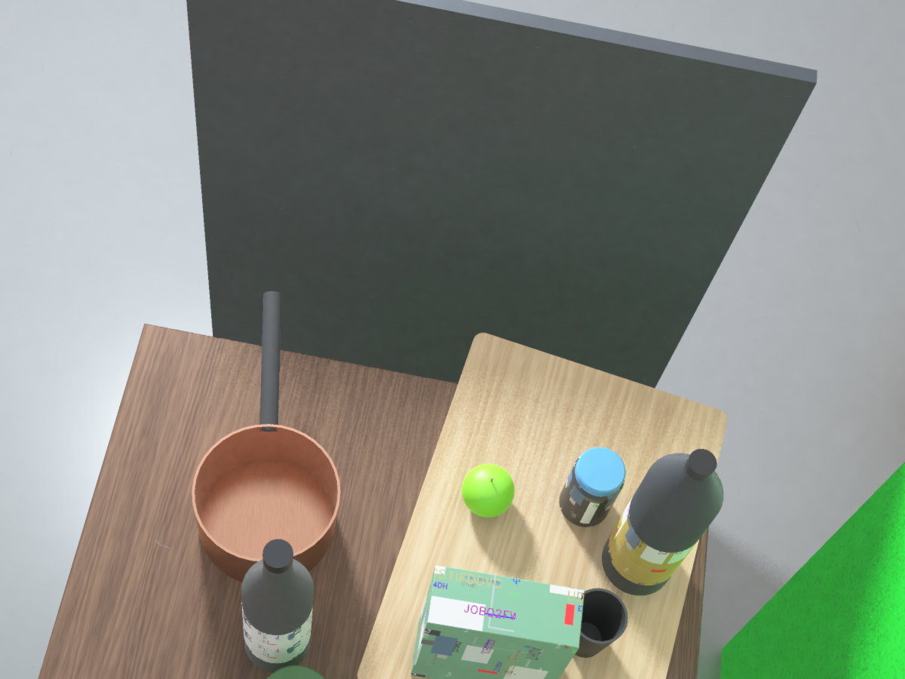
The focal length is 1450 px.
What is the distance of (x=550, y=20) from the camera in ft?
5.700

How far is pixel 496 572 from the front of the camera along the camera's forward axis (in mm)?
1751

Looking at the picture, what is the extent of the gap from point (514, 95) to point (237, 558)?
0.679m

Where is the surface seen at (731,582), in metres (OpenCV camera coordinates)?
(0.523, 0.455, 2.716)

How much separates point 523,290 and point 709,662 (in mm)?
844

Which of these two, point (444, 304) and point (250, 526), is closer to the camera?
point (250, 526)

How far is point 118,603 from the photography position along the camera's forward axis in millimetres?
1685

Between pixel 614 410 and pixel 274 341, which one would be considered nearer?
pixel 274 341

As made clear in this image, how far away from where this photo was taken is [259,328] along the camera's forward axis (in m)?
2.510

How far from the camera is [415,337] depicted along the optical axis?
96.46 inches

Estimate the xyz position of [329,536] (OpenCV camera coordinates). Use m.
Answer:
(-0.144, 0.229, 1.690)

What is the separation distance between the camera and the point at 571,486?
5.668 feet

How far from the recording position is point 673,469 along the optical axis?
1539 mm

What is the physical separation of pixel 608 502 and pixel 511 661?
24.3 cm

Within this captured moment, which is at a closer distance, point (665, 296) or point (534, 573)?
point (534, 573)

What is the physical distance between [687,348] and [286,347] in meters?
0.862

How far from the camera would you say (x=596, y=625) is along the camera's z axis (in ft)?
5.657

